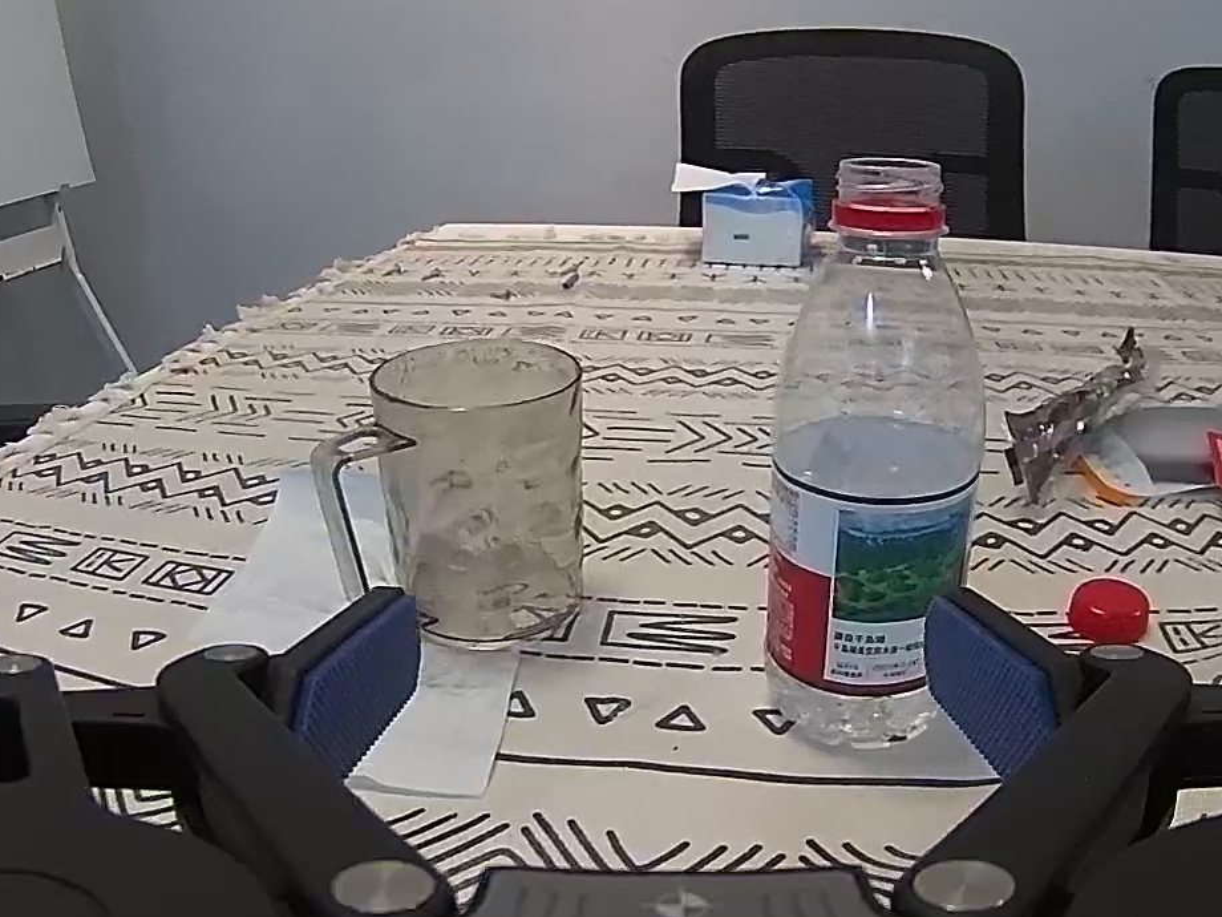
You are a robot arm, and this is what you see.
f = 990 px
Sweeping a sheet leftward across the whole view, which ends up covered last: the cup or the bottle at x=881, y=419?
the cup
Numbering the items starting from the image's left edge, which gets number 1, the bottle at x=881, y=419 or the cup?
the cup
